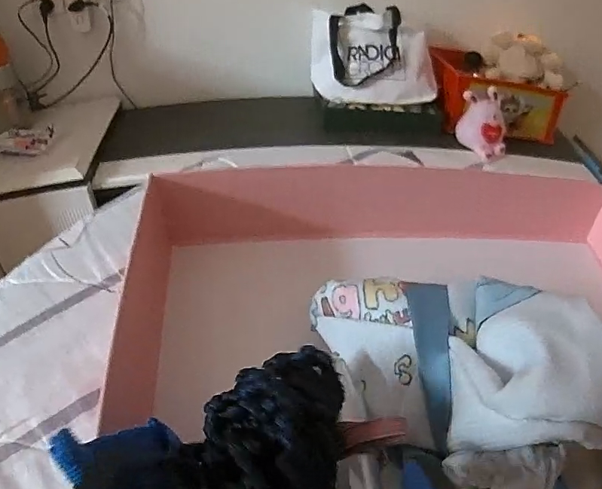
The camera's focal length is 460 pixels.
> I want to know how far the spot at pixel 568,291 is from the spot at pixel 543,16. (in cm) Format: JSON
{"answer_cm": 124.7}
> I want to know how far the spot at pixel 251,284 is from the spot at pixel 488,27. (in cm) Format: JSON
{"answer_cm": 123.9}
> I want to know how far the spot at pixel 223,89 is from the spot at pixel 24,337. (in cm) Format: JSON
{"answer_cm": 109.4}
